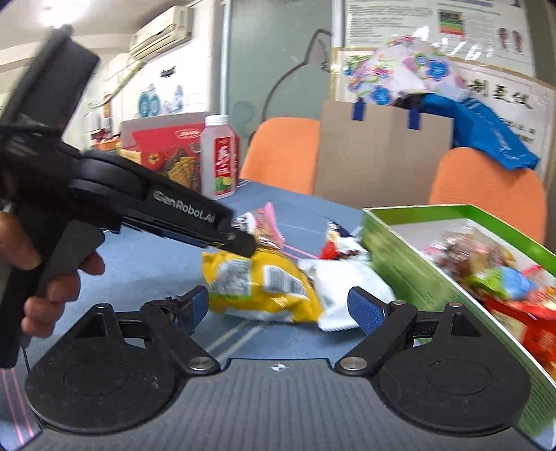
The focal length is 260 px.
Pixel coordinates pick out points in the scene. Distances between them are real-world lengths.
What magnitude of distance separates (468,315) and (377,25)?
3.539 feet

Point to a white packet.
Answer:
[348,288]

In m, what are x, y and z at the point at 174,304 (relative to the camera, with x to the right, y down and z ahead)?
(-0.041, 0.030, 0.092)

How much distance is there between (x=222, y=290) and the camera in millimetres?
185

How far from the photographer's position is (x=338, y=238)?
27.4 centimetres

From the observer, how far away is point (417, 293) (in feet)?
0.62

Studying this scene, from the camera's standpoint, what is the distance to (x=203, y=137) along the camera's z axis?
428 mm

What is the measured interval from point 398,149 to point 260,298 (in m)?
0.66

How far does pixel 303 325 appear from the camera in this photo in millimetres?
205

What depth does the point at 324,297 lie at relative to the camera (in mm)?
202

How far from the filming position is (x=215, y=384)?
0.05 m

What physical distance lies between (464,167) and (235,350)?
0.63m

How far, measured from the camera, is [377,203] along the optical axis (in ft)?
2.45

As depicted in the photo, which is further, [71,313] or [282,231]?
[282,231]

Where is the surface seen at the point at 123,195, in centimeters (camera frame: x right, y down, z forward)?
(-5.8, -1.2, 8.4)

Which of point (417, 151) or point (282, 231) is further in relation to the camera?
point (417, 151)

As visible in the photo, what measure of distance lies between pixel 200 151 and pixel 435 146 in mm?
615

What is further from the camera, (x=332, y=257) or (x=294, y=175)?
(x=294, y=175)
